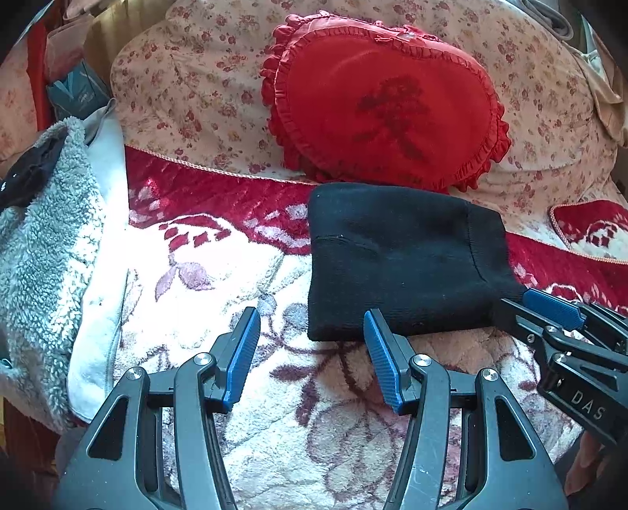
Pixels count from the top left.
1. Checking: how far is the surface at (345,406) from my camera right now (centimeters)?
15.9 centimeters
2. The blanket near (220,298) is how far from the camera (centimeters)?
21.5 centimeters
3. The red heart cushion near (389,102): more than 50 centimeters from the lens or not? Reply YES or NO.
NO
